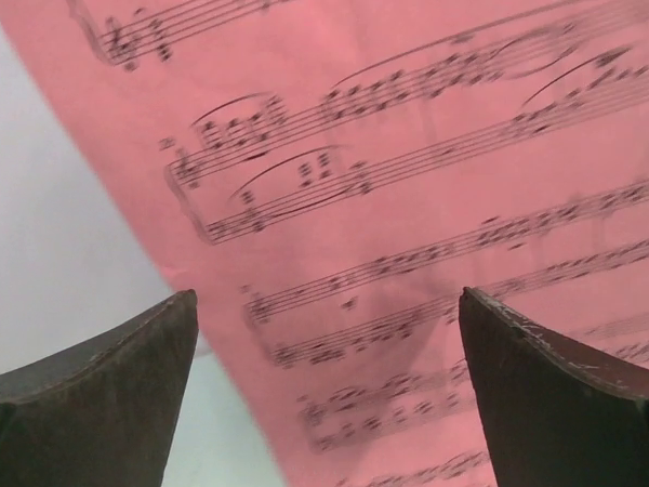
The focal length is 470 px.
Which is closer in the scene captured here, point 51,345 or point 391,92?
point 391,92

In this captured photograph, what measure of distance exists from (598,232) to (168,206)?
0.444ft

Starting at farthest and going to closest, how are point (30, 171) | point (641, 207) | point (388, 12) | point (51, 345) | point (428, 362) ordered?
point (51, 345) → point (30, 171) → point (428, 362) → point (641, 207) → point (388, 12)

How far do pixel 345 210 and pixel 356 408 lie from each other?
0.08m

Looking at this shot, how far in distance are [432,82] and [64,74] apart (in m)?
0.10

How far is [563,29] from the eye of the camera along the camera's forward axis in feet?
0.39

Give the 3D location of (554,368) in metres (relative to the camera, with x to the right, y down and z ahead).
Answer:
(0.043, 0.024, 0.087)

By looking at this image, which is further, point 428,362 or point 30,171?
point 30,171

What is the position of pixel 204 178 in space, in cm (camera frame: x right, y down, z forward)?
(-3.5, -1.9, 13.8)

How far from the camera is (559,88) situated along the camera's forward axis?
4.98 inches

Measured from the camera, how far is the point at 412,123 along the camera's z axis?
131 mm

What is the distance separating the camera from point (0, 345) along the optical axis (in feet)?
2.32

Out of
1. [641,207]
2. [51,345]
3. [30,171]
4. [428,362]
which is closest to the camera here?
[641,207]

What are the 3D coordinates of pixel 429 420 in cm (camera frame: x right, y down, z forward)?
(4.2, 7.0, 18.2)

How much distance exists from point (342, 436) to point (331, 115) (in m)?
0.12

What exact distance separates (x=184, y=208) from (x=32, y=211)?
1.906ft

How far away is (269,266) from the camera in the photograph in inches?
5.98

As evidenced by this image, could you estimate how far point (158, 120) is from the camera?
5.12 inches

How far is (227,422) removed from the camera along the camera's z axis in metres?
0.72

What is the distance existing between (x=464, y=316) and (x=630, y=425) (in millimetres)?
80

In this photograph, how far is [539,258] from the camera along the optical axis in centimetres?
15.0

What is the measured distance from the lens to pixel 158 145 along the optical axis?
0.437 ft
